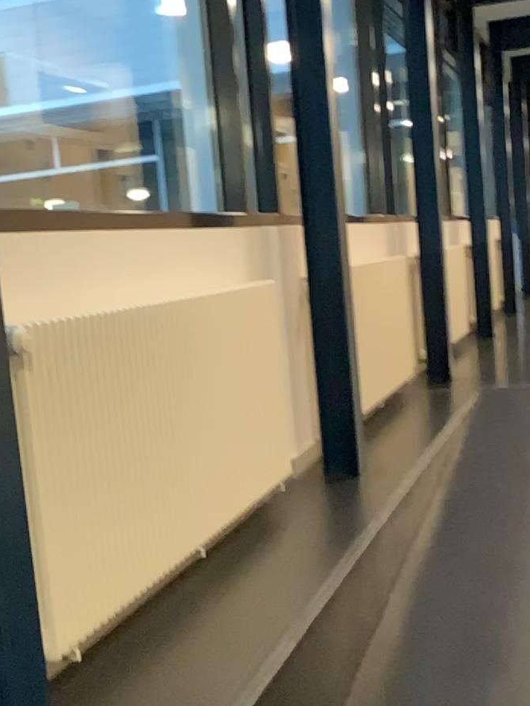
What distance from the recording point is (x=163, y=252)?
4002 mm

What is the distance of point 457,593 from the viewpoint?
432 cm

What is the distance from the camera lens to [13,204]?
9.92ft

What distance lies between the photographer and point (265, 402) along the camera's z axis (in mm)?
4497

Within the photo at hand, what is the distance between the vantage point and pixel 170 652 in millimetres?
3054

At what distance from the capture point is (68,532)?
2.84 metres

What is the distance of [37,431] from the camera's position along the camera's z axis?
9.01ft

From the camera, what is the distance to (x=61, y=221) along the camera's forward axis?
3218 mm
